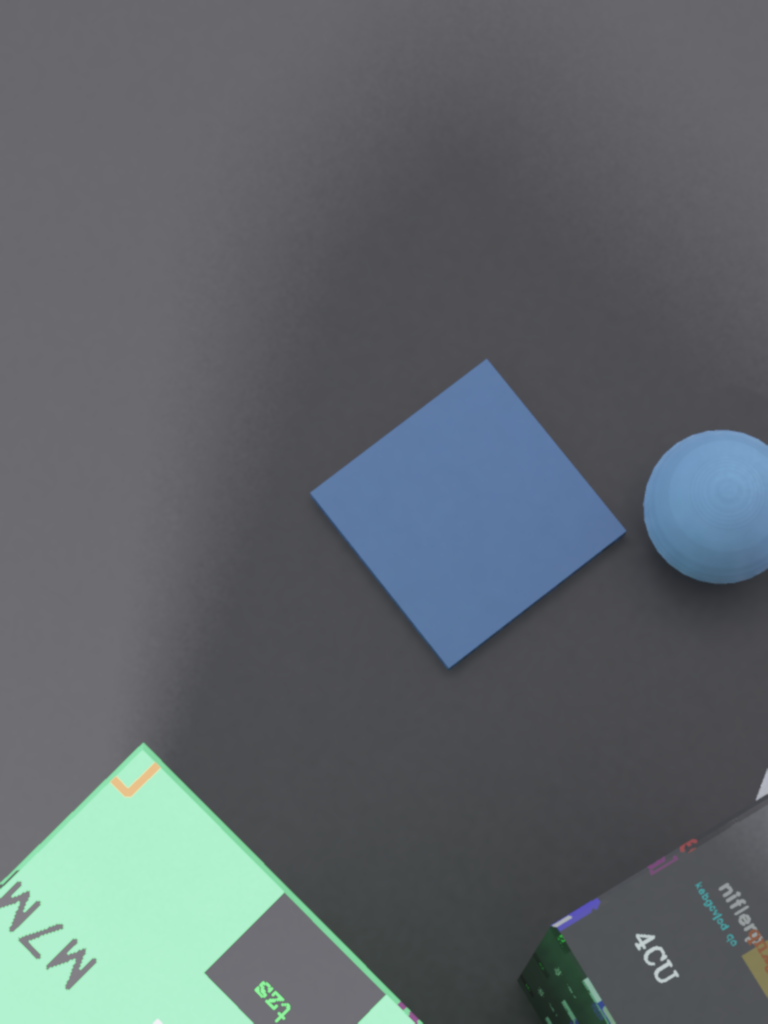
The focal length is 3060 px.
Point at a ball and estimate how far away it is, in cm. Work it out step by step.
Location: (711, 506)
Edges: (705, 432), (705, 581)
Size in pixels = 581 - 432 = 149 px
Real size: about 3.5 cm
Distance from the camera = focal length * real size / size in pixels = 3060 * 3.5 / 149 = 71.9 cm
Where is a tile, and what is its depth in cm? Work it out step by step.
Location: (467, 514)
Edges: (379, 583), (555, 444)
Size in pixels = sqrt((555 - 379)^2 + (583 - 444)^2) = 224 px
Real size: about 5.4 cm
Distance from the camera = focal length * real size / size in pixels = 3060 * 5.4 / 224 = 73.8 cm
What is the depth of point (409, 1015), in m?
0.43
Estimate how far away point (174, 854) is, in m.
0.44
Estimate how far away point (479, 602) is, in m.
0.73
